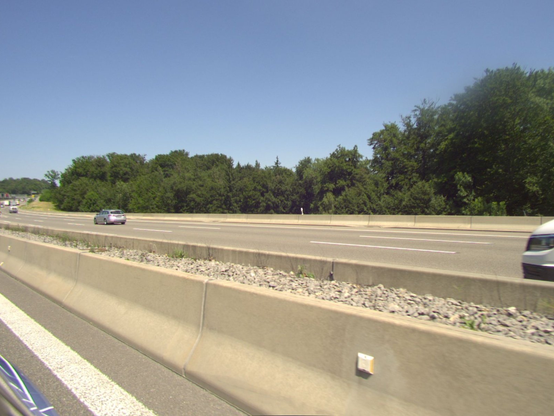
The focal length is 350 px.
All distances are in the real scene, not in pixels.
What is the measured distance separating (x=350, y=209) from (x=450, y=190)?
1766cm

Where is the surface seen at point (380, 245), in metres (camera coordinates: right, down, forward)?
(3.83, 1.37, 12.63)

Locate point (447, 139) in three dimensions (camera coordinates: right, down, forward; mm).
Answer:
(26120, -10117, 51658)

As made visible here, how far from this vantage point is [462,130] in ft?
160

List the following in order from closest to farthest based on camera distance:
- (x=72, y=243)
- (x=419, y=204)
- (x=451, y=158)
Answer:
(x=72, y=243) < (x=419, y=204) < (x=451, y=158)

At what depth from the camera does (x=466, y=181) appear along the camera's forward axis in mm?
44800

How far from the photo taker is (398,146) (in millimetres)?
65485

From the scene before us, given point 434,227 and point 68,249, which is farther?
point 434,227

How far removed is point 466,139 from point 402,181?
1258 cm

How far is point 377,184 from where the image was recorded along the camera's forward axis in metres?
65.7

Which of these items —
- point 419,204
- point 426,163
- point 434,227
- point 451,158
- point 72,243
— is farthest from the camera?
point 426,163

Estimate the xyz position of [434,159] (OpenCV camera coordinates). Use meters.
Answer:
(26.79, -8.00, 57.48)

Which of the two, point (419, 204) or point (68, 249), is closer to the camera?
point (68, 249)

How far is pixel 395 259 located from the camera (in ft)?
30.6

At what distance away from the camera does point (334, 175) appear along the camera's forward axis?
225 feet

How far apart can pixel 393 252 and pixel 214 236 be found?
10.5 metres

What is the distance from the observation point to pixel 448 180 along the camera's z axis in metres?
51.0

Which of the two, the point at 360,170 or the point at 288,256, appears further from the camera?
the point at 360,170

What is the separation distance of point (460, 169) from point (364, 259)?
154 ft

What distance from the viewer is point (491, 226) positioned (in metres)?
19.7

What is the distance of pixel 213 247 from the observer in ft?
43.2

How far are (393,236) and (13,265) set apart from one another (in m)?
14.5

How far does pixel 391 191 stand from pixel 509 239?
44.2m
